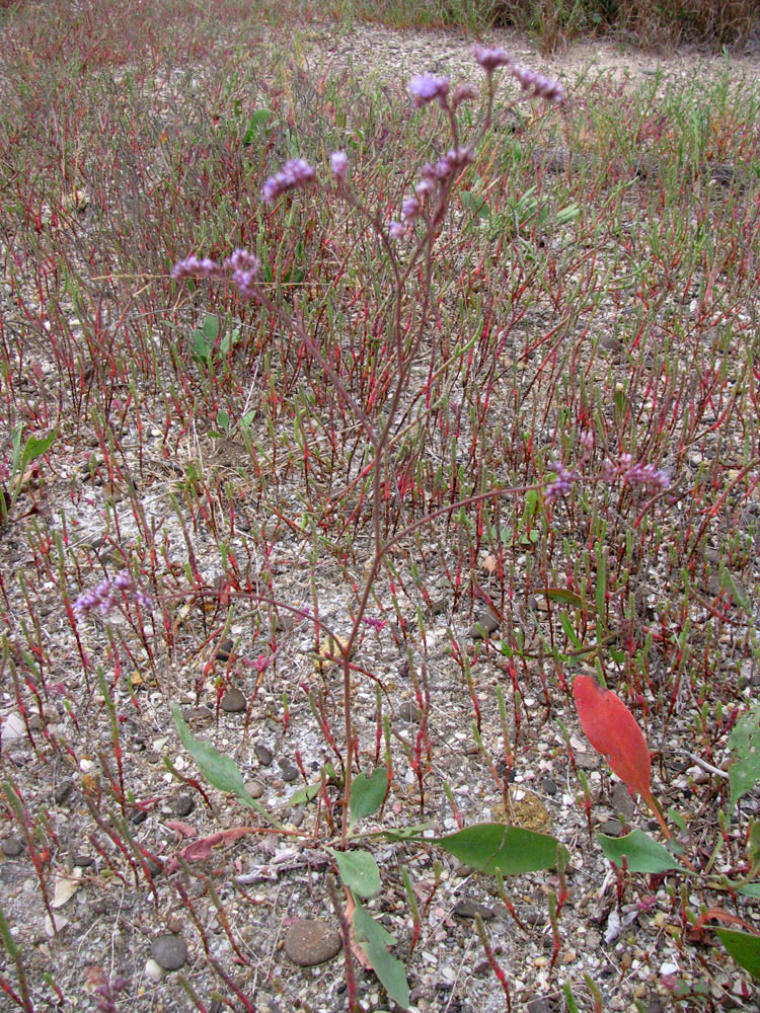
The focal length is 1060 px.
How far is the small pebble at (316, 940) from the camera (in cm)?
44.4
